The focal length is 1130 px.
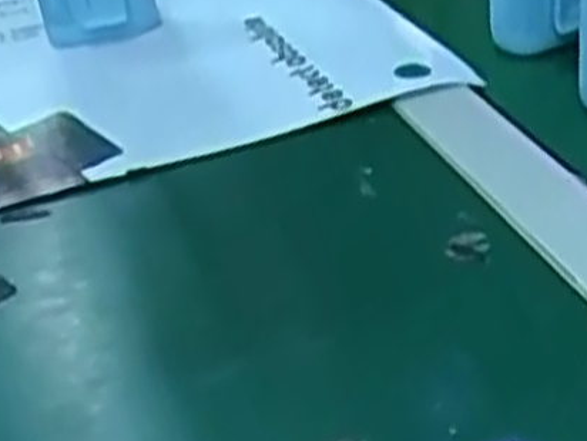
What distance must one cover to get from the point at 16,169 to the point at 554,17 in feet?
0.95

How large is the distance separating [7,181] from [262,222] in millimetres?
154

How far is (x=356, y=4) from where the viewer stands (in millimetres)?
739

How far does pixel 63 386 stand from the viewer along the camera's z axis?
1.342ft

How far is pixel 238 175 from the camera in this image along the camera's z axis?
52.6cm

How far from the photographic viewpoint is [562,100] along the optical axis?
57.3 cm

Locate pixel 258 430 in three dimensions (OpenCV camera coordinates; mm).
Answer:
(-12, 70, 377)

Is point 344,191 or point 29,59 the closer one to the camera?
point 344,191

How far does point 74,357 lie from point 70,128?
17.1 centimetres

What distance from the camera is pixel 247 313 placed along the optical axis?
0.44 m

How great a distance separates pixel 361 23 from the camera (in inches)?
29.42

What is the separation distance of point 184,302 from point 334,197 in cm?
8.6

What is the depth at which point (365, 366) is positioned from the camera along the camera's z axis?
0.40m

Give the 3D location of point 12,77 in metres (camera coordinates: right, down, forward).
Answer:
(-0.167, -0.085, 0.700)

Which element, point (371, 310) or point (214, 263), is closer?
point (371, 310)

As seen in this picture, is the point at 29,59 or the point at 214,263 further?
the point at 29,59

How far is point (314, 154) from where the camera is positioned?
0.54 metres

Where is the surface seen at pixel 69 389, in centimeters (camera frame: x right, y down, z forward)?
(-8.0, 6.0, 40.8)

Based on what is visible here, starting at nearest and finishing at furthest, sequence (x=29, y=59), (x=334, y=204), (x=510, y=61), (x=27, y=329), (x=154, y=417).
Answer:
(x=154, y=417)
(x=27, y=329)
(x=334, y=204)
(x=510, y=61)
(x=29, y=59)

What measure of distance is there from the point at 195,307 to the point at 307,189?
0.283ft

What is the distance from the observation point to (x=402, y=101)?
563 mm

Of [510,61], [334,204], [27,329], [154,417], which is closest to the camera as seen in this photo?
[154,417]

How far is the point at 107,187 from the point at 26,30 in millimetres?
218
